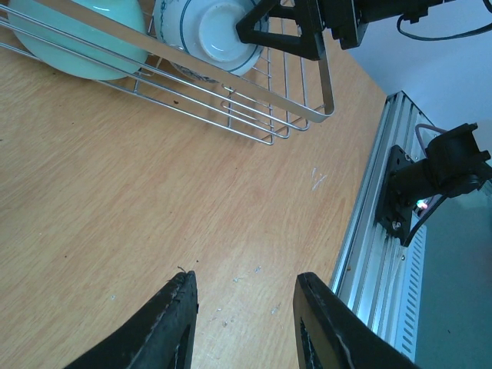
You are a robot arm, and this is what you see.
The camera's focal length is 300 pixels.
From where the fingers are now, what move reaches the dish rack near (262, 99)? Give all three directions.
right 1.3 cm, up 2.2 cm, forward 20.0 cm
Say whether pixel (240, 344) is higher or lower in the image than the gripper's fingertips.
lower
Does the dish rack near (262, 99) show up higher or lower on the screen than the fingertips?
higher
